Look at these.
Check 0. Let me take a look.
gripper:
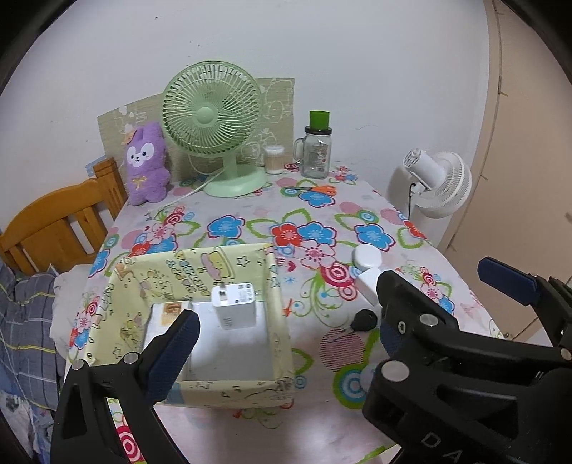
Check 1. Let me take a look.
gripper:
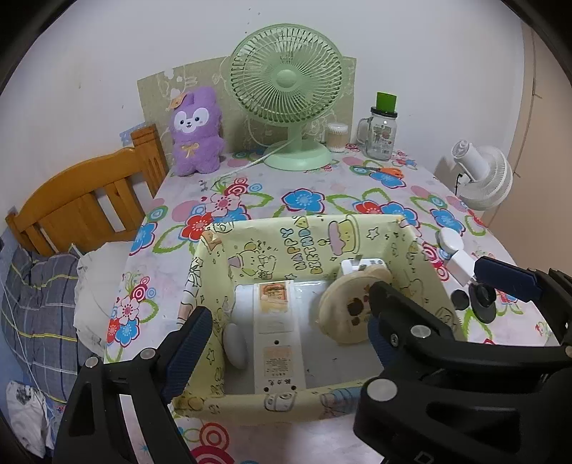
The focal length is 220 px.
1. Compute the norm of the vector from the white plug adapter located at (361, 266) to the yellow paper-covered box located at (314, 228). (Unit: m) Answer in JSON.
{"value_m": 0.055}
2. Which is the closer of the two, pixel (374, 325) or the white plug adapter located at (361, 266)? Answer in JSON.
{"value": "pixel (374, 325)"}
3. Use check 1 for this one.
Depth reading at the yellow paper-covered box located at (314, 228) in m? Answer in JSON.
{"value_m": 0.199}
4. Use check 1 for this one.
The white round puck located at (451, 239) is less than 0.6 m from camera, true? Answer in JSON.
{"value": true}
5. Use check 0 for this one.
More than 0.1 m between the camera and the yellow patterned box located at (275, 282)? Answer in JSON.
{"value": true}
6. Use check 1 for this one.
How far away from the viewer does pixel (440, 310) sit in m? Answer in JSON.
{"value_m": 0.133}
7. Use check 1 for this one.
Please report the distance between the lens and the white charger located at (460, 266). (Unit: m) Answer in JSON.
{"value_m": 0.241}
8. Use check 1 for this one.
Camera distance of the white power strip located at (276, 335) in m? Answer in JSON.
{"value_m": 0.189}
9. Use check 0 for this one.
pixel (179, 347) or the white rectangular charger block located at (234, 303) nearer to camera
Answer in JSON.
{"value": "pixel (179, 347)"}
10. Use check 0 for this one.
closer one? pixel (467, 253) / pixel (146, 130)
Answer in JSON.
{"value": "pixel (146, 130)"}
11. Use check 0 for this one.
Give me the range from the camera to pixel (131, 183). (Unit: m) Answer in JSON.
{"value_m": 0.457}
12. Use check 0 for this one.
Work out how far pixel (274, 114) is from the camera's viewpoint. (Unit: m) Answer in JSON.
{"value_m": 0.557}
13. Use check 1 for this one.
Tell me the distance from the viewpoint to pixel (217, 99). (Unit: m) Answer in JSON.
{"value_m": 0.448}
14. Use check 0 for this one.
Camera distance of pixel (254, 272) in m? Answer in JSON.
{"value_m": 0.252}
